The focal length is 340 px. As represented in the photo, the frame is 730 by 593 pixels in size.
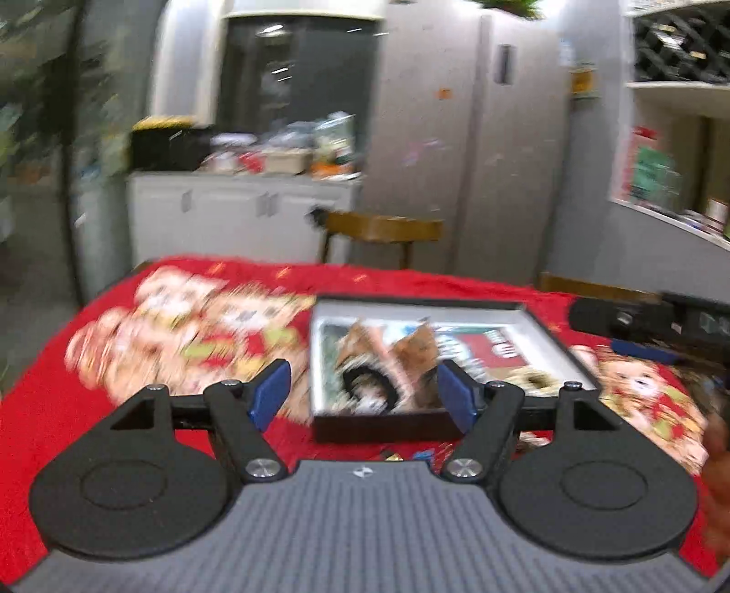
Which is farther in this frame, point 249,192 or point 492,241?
point 249,192

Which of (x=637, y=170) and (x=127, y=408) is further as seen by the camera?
(x=637, y=170)

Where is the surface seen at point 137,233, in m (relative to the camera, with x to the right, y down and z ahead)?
(-1.430, -0.337, 1.783)

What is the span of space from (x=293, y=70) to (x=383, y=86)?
104.7cm

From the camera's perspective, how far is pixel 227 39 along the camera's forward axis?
69.14 inches

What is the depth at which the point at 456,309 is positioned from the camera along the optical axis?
48.8 centimetres

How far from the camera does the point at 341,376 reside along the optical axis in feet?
1.08

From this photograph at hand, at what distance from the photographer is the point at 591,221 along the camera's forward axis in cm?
126.7

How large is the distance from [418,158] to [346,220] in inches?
18.82

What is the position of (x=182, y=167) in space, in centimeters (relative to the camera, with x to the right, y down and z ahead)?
(-102.6, -67.7, 164.5)

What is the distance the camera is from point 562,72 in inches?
47.22

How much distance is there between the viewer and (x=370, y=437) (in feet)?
0.91

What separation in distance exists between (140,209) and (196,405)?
2154mm

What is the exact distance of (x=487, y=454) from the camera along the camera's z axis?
0.06 m

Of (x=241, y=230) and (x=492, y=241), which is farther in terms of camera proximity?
(x=241, y=230)

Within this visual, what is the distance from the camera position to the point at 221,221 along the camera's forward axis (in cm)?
177.2

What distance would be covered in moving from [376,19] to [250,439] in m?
2.43
